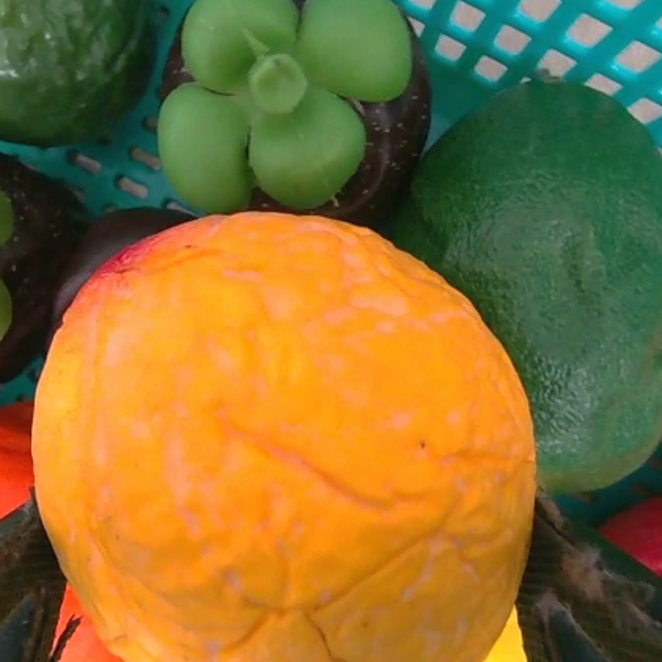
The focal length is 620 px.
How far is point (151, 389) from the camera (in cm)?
6.9
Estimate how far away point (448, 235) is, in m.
0.108
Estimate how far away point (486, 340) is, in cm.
8.1
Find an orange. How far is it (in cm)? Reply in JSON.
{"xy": [283, 433], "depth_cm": 6.6}
